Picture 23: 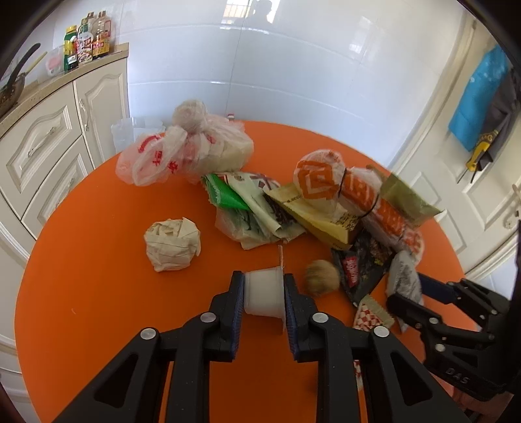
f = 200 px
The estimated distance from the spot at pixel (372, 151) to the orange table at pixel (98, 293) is 138.1 centimetres.
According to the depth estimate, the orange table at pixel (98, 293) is 9.9 centimetres from the camera.
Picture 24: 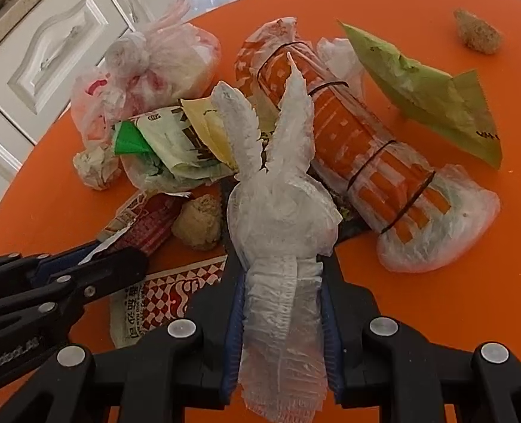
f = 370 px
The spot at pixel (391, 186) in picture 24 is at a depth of 14.0 centimetres.
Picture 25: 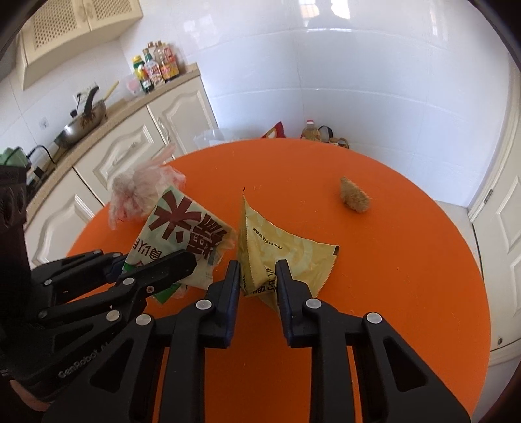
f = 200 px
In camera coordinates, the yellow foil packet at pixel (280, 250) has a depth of 13.2 centimetres.
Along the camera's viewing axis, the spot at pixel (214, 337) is 6.1 centimetres out.
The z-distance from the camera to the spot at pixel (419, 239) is 13.2 centimetres.
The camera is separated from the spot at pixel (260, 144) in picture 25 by 27.6 centimetres.
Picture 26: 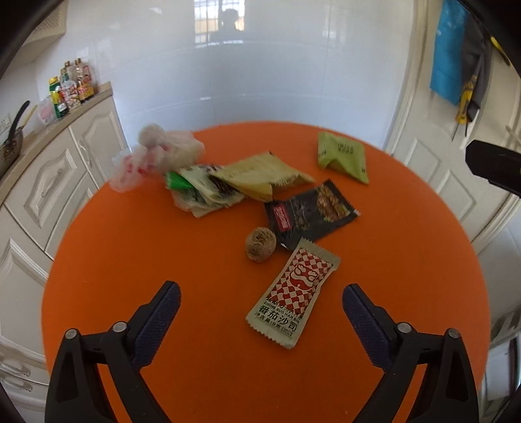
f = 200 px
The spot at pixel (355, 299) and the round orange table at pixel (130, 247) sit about 26.8 centimetres from each other.
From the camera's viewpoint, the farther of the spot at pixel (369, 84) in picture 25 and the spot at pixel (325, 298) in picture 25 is the spot at pixel (369, 84) in picture 25.
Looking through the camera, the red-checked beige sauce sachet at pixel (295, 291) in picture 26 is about 20.3 centimetres away.
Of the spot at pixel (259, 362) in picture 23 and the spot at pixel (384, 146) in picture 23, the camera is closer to the spot at pixel (259, 362) in picture 23.
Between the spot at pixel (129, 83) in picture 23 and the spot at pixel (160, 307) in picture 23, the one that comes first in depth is the spot at pixel (160, 307) in picture 23.
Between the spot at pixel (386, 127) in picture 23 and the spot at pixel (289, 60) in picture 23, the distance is 68.7 centimetres.
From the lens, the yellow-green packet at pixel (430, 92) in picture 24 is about 12.3 centimetres away.
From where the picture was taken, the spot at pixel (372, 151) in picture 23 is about 110.3 centimetres away.
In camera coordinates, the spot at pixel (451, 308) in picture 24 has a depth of 13.7 centimetres.
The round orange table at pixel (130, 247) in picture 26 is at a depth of 23.7 centimetres.
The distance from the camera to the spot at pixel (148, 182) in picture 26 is 31.7 centimetres.
